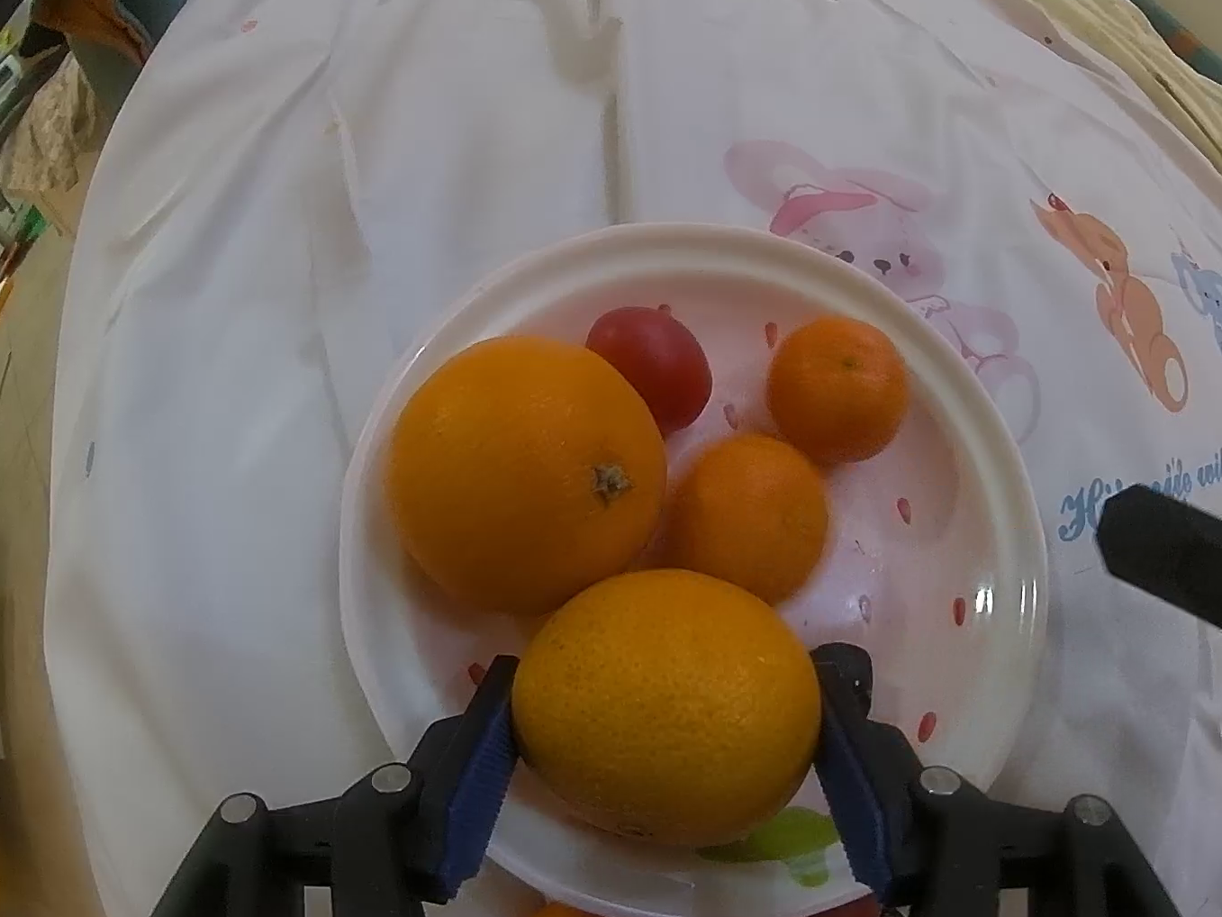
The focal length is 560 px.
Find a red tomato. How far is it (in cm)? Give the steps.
Location: (647, 344)
Endpoints: (612, 310), (701, 410)
Apparent size = sqrt((701 - 612)^2 + (410 - 310)^2) = 134 px
True size ≈ 3.7 cm
Distance from the camera = focal length * true size / apparent size = 560 * 3.7 / 134 = 15.5 cm
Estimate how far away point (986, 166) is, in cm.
21.3
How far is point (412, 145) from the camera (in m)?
0.166
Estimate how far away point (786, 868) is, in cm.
11.7
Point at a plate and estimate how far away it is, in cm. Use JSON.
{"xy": [932, 572], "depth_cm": 16.3}
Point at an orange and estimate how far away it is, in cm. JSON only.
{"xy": [527, 458], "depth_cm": 10.2}
